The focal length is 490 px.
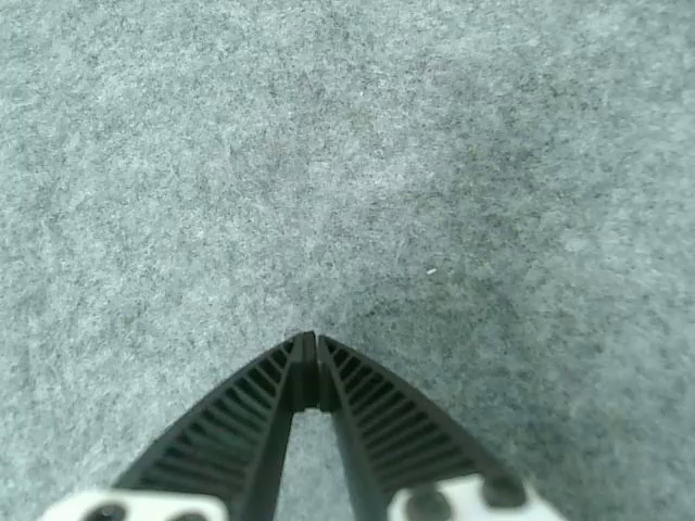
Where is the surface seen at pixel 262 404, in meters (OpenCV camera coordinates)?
(-0.017, 0.030, 0.102)

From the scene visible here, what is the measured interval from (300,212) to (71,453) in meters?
0.11

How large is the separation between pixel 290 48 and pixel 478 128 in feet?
0.27

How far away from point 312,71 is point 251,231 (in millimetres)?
67

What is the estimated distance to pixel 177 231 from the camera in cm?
18.0

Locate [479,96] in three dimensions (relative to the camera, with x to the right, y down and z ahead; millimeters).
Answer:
(47, -58, 173)

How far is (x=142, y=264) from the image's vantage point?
0.18m

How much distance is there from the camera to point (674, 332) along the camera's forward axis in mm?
142

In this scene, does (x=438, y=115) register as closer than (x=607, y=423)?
No

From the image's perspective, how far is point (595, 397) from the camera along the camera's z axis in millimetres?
141

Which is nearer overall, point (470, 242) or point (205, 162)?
point (470, 242)

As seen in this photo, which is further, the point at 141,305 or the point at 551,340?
the point at 141,305

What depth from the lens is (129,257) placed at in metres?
0.18

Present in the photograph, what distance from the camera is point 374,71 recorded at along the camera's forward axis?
0.18m

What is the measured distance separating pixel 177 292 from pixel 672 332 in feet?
0.52

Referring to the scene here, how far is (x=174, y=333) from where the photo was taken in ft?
0.56

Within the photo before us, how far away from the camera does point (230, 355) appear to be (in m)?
0.16

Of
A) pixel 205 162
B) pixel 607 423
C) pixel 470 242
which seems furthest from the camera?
pixel 205 162

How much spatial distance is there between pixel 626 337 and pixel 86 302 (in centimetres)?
17.9

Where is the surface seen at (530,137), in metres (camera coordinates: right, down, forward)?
(0.062, -0.042, 0.165)

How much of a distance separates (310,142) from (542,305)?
0.320 ft

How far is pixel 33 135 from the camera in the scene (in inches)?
8.03

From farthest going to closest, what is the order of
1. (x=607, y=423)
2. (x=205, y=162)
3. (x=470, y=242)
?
1. (x=205, y=162)
2. (x=470, y=242)
3. (x=607, y=423)
